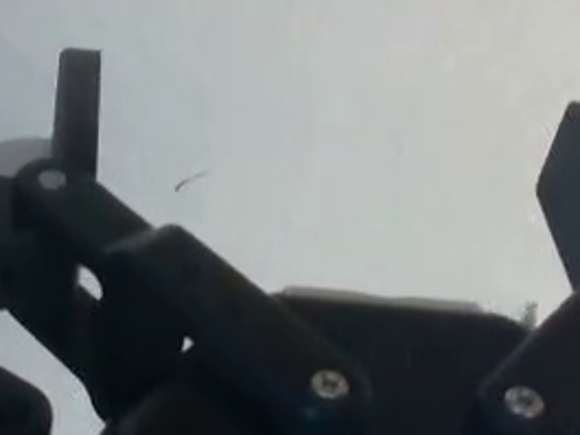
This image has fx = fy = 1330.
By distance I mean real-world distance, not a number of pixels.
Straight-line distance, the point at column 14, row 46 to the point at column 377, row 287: 18.2 centimetres.
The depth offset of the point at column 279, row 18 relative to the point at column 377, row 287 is -9.0 centimetres.
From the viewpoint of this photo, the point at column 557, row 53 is 47.8 centimetres away.
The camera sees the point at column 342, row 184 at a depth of 51.4 centimetres.
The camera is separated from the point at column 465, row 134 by 50.0 centimetres.
